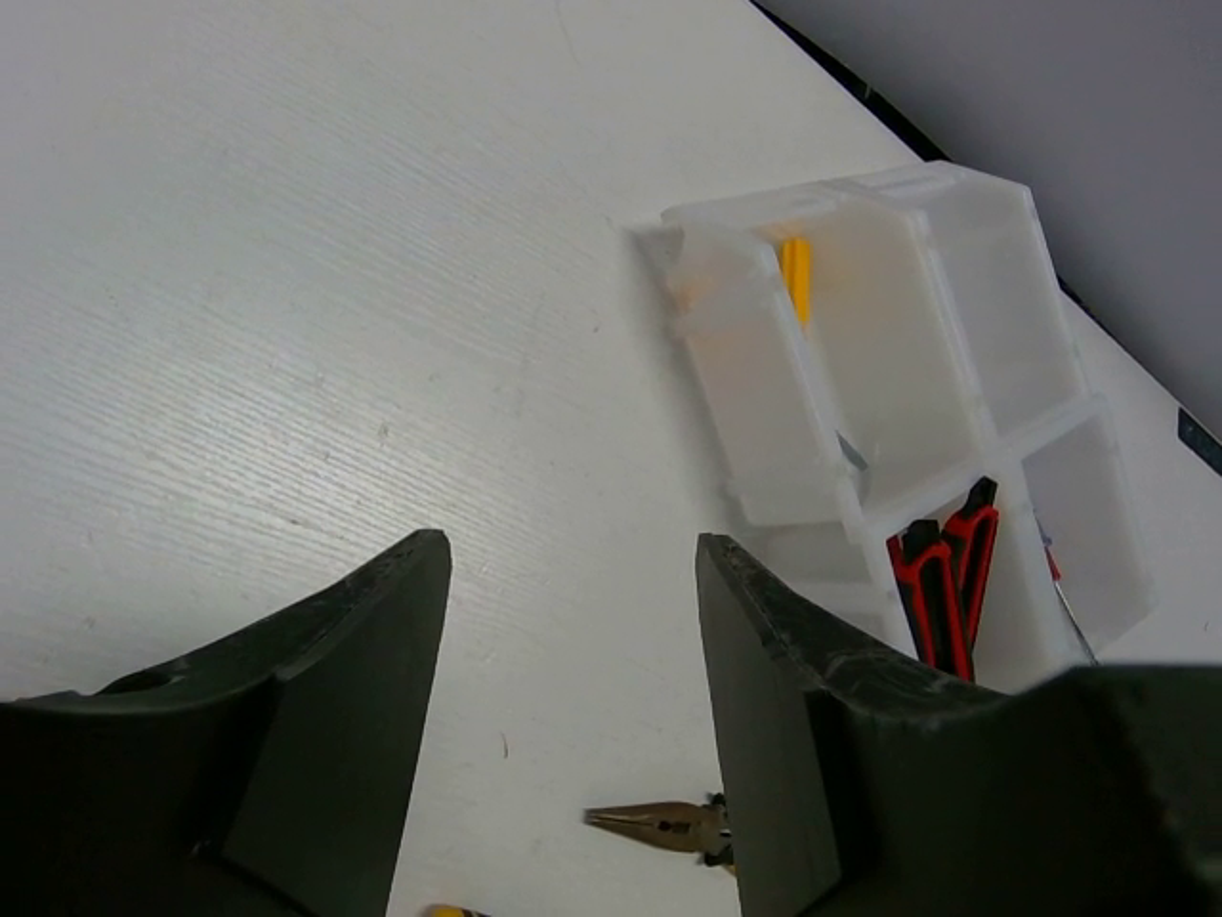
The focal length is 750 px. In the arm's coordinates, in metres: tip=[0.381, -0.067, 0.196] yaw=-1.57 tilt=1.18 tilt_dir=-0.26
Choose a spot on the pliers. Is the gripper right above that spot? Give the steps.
Pliers: pixel (673, 826)
Going straight down, the gripper lands at: (342, 591)
Offset right in the image ≈ 0.158 m
Offset up in the image ≈ -0.104 m
Image right, in the arm's axes = (cos(yaw), sin(yaw)) = (cos(-1.57), sin(-1.57)) = (0.001, -1.000)
Image up, in the arm's axes = (-sin(yaw), cos(yaw)) = (1.000, 0.001)
Move = offset right × image right + offset up × image up = 0.158 × (0.001, -1.000) + (-0.104) × (1.000, 0.001) = (-0.104, -0.158) m
Goal = tip + move = (0.381, -0.067) + (-0.104, -0.158) = (0.277, -0.225) m
Distance to move = √((-0.104)² + (-0.158)²) = 0.189 m
Lined up (within 0.02 m)? 0.189 ≥ 0.02, so no
